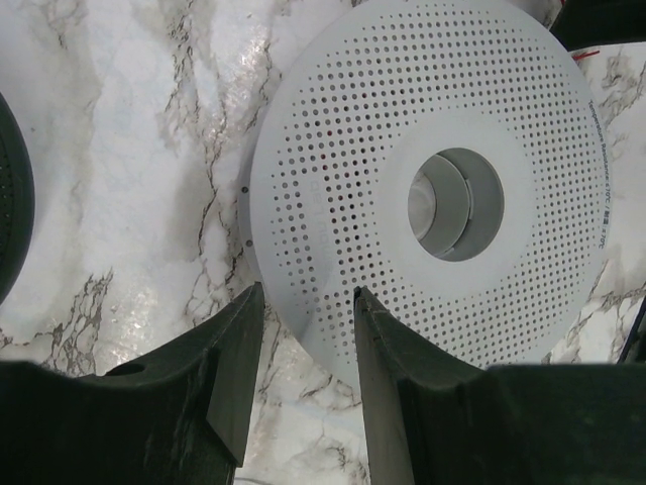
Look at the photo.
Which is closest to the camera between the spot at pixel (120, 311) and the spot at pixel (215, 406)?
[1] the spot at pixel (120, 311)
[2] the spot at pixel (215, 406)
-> 2
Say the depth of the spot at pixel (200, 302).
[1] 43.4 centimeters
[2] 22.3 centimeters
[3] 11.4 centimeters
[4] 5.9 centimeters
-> 2
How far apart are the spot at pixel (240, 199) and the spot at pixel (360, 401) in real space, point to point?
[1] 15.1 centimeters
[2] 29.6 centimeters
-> 1
